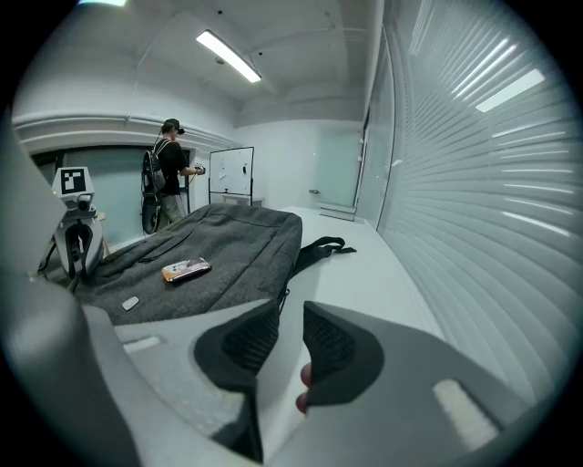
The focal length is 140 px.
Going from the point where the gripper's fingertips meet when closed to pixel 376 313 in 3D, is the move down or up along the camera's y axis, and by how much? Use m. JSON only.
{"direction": "down", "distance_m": 0.064}

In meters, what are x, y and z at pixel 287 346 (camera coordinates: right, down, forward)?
(-0.006, 0.121, 0.124)

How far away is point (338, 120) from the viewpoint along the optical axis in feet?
7.341

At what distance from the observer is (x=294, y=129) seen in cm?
258.3

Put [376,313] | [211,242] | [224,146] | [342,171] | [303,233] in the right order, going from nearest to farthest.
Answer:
[376,313] → [211,242] → [303,233] → [342,171] → [224,146]

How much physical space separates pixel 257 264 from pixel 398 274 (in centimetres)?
31.2

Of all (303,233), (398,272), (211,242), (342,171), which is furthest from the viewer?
(342,171)

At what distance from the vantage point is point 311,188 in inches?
109.01

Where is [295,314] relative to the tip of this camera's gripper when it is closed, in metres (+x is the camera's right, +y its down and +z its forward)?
(0.011, 0.053, 0.060)

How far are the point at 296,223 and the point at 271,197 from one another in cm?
302.2

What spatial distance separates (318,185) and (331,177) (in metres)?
0.305

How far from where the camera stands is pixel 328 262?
30.4 centimetres

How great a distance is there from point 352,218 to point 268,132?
10.342ft

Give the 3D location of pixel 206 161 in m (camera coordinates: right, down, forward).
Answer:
(-2.082, -1.726, 2.789)

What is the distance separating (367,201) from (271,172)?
2.478 meters

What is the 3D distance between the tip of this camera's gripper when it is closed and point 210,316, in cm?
5.9

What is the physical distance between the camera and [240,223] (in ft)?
0.993

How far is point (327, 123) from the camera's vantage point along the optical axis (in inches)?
91.62

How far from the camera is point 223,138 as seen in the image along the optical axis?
8.671ft

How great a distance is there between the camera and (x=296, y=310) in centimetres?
17.3

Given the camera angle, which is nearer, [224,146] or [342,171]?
[342,171]

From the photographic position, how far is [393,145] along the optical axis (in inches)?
21.51

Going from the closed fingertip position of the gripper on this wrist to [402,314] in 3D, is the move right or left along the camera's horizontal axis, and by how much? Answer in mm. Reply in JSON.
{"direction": "right", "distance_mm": 176}

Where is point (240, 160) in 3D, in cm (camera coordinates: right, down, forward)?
(-101.7, -140.1, 239.2)

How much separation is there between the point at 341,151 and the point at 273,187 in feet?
5.352

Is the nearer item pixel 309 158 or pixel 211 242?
pixel 211 242

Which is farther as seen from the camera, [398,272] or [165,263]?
[398,272]
